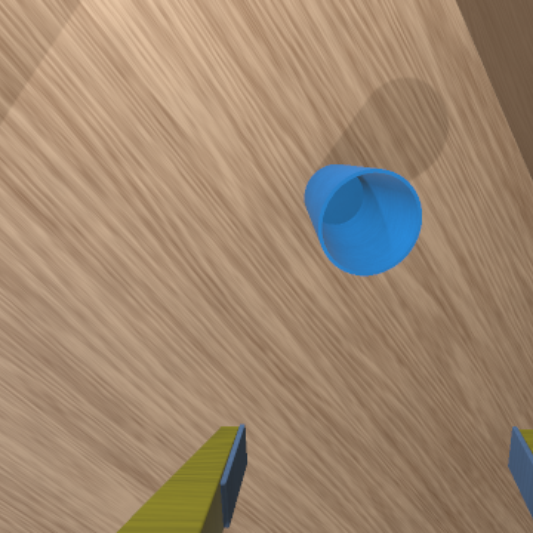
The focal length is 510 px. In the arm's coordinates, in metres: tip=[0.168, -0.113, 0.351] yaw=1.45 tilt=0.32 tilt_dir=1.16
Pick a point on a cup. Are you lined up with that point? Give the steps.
Cup: at (363, 216)
Going straight down, the gripper lands at: (238, 191)
Gap right in the picture ≈ 0.113 m
Gap up in the picture ≈ -0.029 m
Picture right, in the arm's axes = (cos(yaw), sin(yaw)) = (cos(1.45), sin(1.45)) = (0.121, 0.993)
Picture up, in the arm's axes = (-sin(yaw), cos(yaw)) = (-0.993, 0.121)
Move = gap right · picture right + gap up · picture up = 0.113 · (0.121, 0.993) + (-0.029) · (-0.993, 0.121) = (0.042, 0.109) m
Goal = tip + move = (0.168, -0.113) + (0.042, 0.109) = (0.210, -0.004) m
Distance to move = √(0.042² + 0.109²) = 0.117 m
Lined up (within 0.02 m)? 0.117 ≥ 0.02, so no
